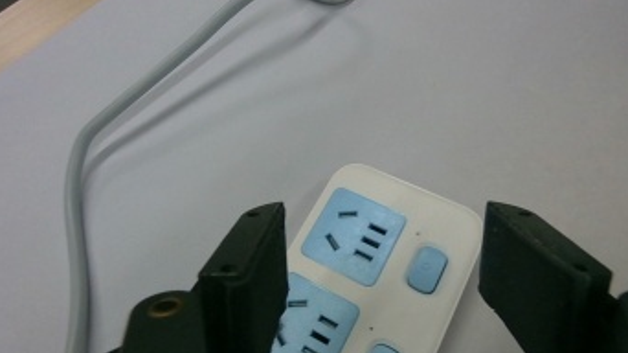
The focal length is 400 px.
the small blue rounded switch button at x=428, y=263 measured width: 13 mm
